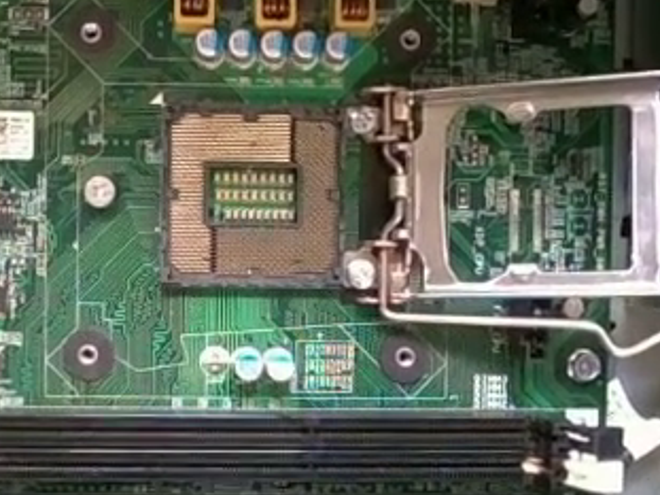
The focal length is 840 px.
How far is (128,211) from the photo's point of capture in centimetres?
19.3

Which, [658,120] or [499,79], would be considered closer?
[658,120]

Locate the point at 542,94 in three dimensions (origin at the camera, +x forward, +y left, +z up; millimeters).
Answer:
(196, -46, 33)

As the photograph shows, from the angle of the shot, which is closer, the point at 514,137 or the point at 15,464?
the point at 15,464

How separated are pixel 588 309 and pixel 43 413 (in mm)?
131

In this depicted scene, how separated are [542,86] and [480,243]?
0.124 ft

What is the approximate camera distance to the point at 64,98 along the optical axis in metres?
0.192

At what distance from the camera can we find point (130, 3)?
19.6 centimetres

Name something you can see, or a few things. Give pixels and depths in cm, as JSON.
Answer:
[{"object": "open processor socket", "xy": [253, 190], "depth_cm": 19.8}, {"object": "green motherboard", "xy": [102, 311], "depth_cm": 19.1}]

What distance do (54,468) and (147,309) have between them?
0.043 metres

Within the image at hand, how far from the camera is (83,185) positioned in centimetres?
19.2

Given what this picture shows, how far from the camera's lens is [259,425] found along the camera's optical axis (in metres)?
0.191

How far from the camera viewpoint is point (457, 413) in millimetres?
202

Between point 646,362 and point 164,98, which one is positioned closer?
point 164,98

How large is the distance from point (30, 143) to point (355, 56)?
0.259ft

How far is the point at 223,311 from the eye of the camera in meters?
0.196

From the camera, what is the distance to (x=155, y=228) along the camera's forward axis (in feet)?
0.637

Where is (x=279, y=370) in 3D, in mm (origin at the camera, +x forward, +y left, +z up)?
(196, 12, -29)
